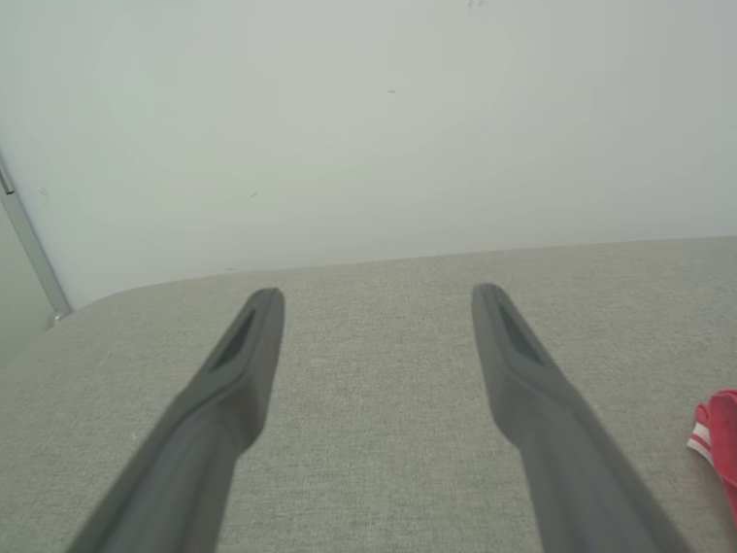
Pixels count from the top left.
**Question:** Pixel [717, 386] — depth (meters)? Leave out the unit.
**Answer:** 0.274

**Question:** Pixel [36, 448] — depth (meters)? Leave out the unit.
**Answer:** 0.326

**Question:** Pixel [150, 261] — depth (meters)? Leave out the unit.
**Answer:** 0.755

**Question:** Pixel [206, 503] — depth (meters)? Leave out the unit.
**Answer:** 0.072

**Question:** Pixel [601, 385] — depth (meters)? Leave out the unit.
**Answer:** 0.291

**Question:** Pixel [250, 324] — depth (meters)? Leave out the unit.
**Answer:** 0.097

